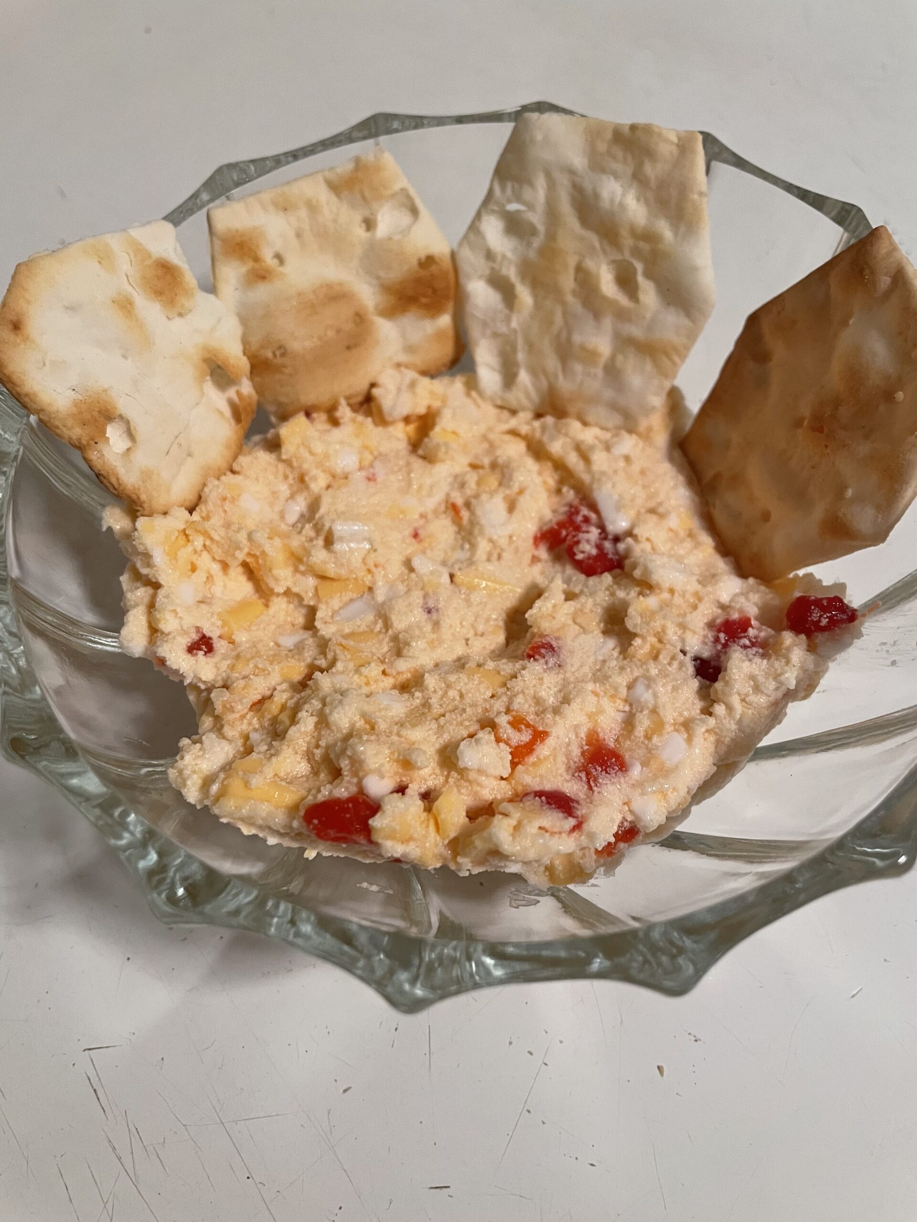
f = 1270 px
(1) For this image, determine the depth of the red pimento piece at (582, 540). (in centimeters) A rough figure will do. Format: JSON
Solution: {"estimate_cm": 23}
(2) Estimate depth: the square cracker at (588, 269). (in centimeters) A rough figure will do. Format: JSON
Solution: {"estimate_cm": 24}
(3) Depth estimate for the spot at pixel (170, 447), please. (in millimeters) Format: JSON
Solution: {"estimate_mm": 228}
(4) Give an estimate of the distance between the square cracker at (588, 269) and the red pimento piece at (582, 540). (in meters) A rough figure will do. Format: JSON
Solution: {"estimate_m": 0.05}
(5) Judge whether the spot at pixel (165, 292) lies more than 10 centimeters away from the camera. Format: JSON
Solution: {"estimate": true}
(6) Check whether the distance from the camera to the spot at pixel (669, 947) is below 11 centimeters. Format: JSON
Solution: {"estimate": false}
